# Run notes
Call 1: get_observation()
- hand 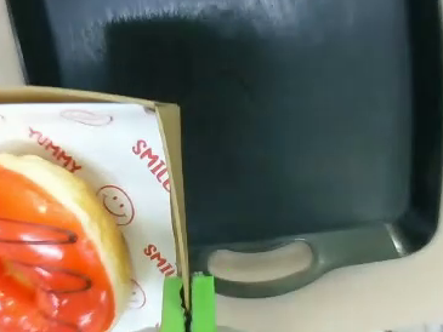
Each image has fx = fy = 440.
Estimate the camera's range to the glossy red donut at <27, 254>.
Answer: Depth: 0.137 metres.
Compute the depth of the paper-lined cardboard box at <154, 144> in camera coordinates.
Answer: 0.132 metres, roughly.
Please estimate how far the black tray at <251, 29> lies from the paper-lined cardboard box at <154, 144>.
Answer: The distance is about 0.180 metres.
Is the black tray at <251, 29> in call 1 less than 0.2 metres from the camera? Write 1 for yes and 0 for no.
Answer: 0
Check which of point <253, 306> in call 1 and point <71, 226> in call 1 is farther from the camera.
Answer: That's point <253, 306> in call 1.
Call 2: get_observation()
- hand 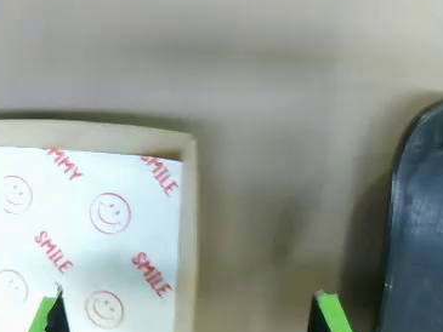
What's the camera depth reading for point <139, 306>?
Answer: 0.171 metres or so.
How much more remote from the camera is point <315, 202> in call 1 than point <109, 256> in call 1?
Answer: Roughly 0.195 metres.
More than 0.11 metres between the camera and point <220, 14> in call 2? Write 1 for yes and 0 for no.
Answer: 1
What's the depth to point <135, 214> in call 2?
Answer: Depth: 0.166 metres.
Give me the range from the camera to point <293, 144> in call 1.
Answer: Point <293, 144> in call 1 sits about 0.315 metres away.
